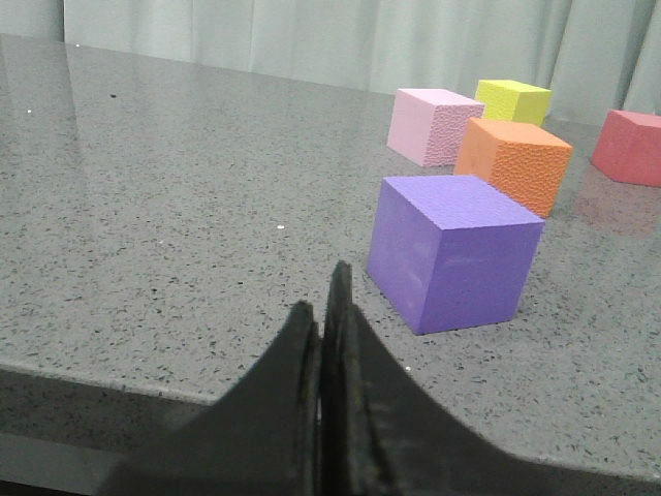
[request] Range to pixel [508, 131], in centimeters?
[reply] About 39.5 cm
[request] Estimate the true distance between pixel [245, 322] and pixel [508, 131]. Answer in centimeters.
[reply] About 26.4 cm
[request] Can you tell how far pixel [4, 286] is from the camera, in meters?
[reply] About 0.242 m
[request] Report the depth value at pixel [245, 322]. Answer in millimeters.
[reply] About 240 mm
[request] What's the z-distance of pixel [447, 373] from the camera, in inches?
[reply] About 8.9 in
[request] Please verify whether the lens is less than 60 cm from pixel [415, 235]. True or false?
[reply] True
